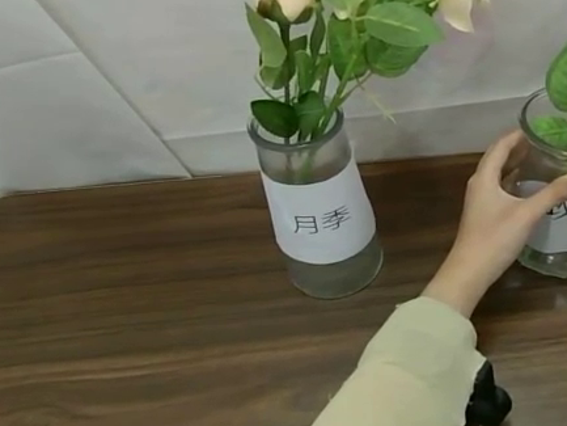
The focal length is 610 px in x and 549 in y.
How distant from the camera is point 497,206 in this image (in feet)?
1.47

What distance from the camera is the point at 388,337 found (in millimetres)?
412

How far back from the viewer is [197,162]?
2.363 ft

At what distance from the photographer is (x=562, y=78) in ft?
1.39

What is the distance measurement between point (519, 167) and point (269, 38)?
0.779ft

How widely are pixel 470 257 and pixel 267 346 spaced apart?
209 mm

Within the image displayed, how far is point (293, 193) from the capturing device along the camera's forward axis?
0.49 meters

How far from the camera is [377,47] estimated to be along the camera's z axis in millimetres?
426

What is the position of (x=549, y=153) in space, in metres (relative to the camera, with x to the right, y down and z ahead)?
(0.192, -0.045, 0.427)

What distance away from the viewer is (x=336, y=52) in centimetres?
42.7

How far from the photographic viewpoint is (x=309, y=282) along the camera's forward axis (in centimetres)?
59.7

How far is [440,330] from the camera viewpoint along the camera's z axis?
1.325ft

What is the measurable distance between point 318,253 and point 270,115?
138mm

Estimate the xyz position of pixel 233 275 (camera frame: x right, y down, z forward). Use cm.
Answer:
(-4.2, 6.2, 62.9)

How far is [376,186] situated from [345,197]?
6.57 inches

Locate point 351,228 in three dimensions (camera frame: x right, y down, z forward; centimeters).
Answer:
(5.4, 1.5, 51.8)
